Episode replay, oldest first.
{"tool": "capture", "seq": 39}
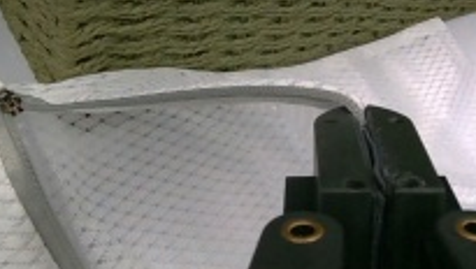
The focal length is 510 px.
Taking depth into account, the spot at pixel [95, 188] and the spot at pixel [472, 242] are 185 millimetres apart.
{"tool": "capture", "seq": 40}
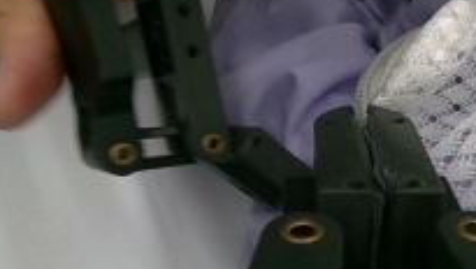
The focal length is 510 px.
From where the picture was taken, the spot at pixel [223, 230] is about 195 millimetres away.
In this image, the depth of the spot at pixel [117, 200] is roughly 199 millimetres.
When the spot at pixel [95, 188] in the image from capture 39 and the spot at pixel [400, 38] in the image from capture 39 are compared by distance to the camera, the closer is the spot at pixel [95, 188] in the image from capture 39.
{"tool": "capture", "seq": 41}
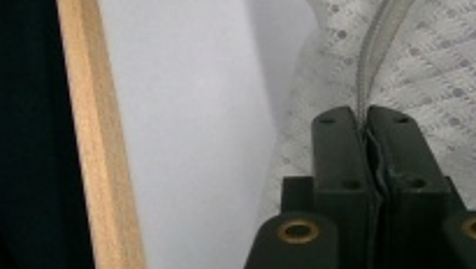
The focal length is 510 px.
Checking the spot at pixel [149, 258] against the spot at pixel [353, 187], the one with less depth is the spot at pixel [353, 187].
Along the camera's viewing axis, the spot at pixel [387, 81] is 138 millimetres out.
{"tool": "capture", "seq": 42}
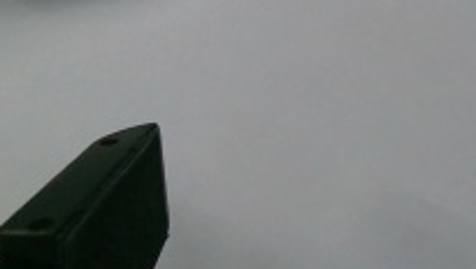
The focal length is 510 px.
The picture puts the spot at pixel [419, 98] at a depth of 199 millimetres.
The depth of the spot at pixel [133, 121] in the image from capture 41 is 145 millimetres.
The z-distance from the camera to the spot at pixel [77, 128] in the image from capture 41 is 152 millimetres.
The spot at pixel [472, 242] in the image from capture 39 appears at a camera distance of 64 millimetres.
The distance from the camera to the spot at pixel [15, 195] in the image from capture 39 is 210 millimetres.
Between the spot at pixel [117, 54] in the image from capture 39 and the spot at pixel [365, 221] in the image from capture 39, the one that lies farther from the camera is the spot at pixel [117, 54] in the image from capture 39.
